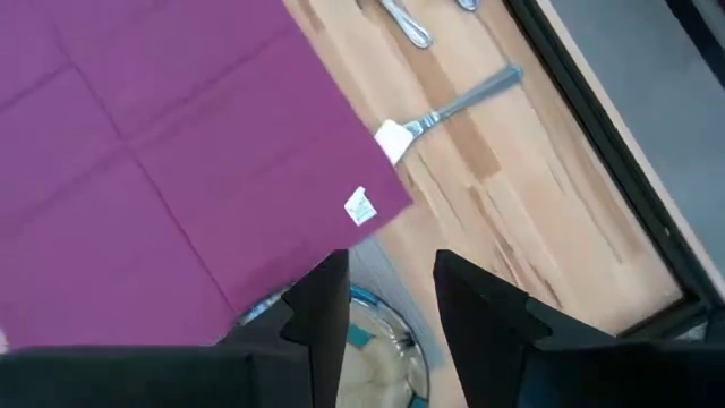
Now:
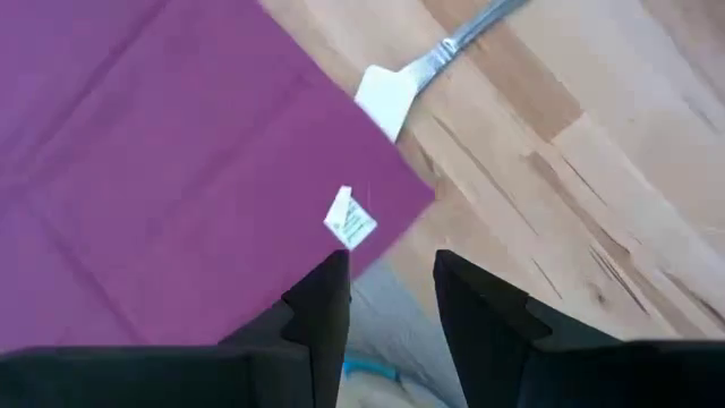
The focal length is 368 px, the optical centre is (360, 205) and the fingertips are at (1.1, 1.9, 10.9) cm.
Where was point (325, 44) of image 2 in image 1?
[362, 102]
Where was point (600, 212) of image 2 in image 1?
[501, 225]
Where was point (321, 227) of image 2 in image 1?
[341, 209]
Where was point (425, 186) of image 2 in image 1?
[408, 195]
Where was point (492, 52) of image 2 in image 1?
[456, 125]
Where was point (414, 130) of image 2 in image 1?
[405, 161]
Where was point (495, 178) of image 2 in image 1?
[448, 197]
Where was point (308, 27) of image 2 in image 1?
[352, 89]
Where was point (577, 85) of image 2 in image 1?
[499, 153]
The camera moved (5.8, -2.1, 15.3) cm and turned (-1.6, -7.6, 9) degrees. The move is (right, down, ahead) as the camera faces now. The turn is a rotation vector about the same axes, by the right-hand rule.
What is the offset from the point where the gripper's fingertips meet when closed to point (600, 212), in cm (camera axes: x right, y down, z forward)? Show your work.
Same point in image 1: (501, 225)
Lens distortion: small, but the shift is too small to rely on once the turn is undone
Depth ≈ 22.0 cm
Right of the camera ≈ 14.5 cm
Down from the camera ≈ 0.4 cm
Offset = (right, down, depth) - fingertips = (14.5, 0.4, 22.0) - (1.1, 1.9, 10.9) = (13.4, -1.5, 11.1) cm
Between the fingers? no
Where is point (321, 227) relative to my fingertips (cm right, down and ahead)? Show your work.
Same point in image 1: (341, 209)
Lens distortion: small
Corrected for the turn = (341, 209) rotated by (1.6, 7.6, -9) degrees = (390, 198)
Parallax in x = 390 - 321 = 69 px
Pixels from centre = 390 - 360 = 30 px
Depth = (focal length × move right - pixels from centre × move ahead) / parallax = (368 × 5.8 - 30 × 15.3) / 69 = (2134.4 - 459) / 69 = 1675.4 / 69 = 24.3 cm
Right of the camera = (x - centre x) × depth / focal length = (321 - 360) × 24.3 / 368 = -2.6 cm
Down from the camera = (y - centre y) × depth / focal length = (227 - 205) × 24.3 / 368 = 1.5 cm
Offset = (right, down, depth) - fingertips = (-2.6, 1.5, 24.3) - (1.1, 1.9, 10.9) = (-3.7, -0.4, 13.4) cm
Between the fingers? no
